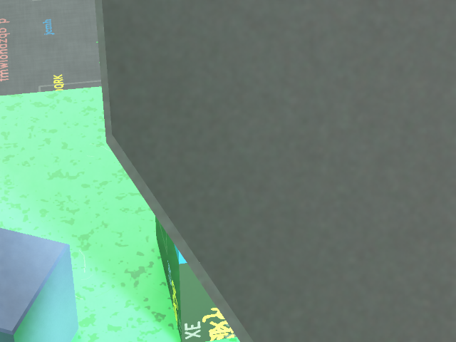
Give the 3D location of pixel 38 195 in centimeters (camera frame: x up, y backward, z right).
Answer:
(-1.3, -68.0, -9.7)

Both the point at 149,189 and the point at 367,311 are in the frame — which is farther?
the point at 149,189

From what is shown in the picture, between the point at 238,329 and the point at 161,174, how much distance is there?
6.4 centimetres

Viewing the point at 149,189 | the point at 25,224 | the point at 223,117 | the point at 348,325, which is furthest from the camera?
the point at 25,224

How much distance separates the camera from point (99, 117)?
2.391 feet

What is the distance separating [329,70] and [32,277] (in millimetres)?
268

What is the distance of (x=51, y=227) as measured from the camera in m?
0.662

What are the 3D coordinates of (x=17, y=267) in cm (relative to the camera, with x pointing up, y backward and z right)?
(-4.1, -56.2, -8.9)

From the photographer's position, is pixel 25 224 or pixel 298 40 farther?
pixel 25 224

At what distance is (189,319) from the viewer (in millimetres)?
591

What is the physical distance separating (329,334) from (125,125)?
0.154 m

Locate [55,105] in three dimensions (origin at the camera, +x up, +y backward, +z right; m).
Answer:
(0.036, -0.736, -0.096)

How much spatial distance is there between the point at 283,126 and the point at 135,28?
4.29 inches

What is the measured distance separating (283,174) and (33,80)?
1945 millimetres

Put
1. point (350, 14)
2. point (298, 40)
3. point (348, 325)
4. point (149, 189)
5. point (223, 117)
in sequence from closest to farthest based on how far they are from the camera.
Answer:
point (350, 14), point (298, 40), point (348, 325), point (223, 117), point (149, 189)

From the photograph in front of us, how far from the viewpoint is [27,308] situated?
544 millimetres

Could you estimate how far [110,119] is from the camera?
513 millimetres

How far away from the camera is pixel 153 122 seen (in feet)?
1.517

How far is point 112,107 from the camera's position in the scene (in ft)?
1.653

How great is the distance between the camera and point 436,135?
0.928 ft

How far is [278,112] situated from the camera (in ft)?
1.174

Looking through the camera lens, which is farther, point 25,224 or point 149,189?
point 25,224

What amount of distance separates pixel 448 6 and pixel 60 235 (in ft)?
1.376
